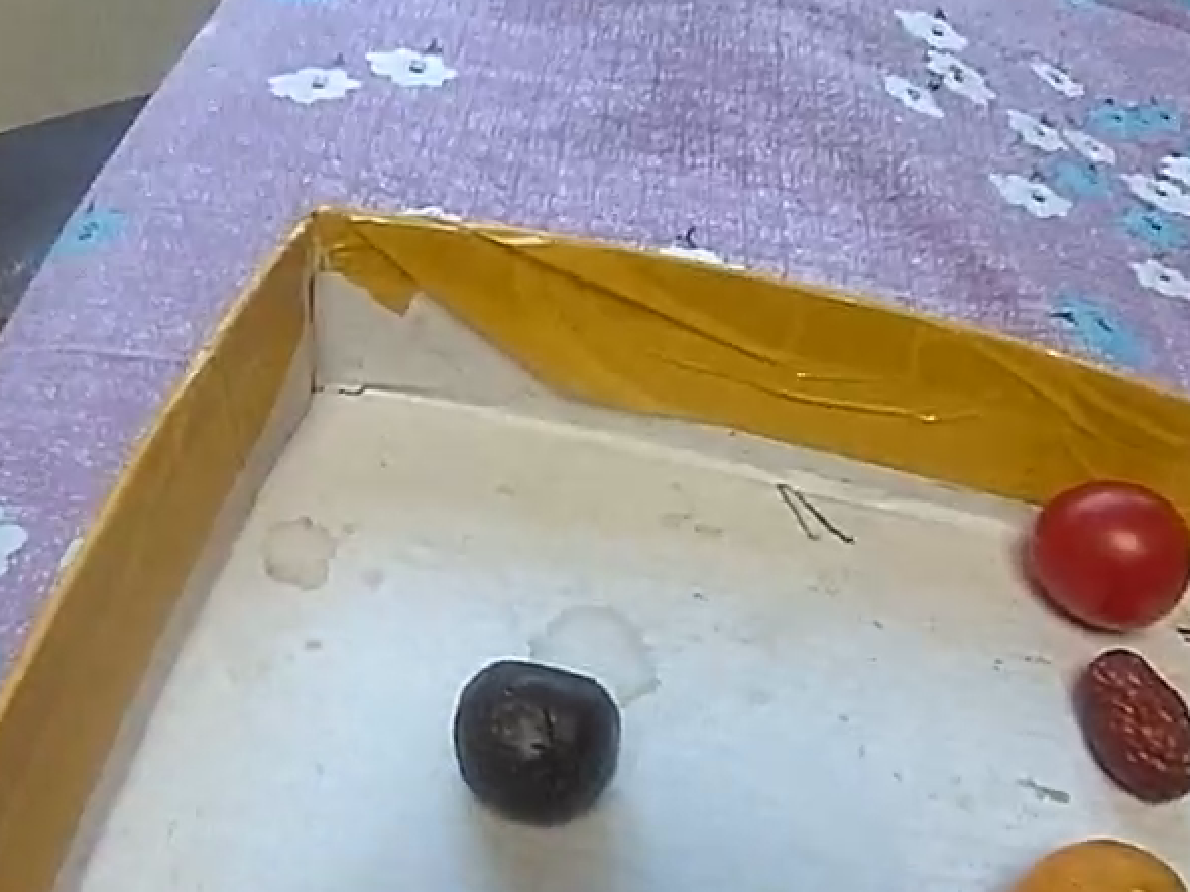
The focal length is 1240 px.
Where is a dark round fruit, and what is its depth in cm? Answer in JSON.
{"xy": [539, 733], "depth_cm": 18.6}
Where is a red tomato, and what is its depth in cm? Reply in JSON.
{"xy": [1112, 549], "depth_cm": 22.2}
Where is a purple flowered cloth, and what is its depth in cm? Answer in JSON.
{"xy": [1043, 132], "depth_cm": 36.7}
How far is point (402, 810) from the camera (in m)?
0.19
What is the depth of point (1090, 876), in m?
0.17
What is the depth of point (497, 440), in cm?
24.5
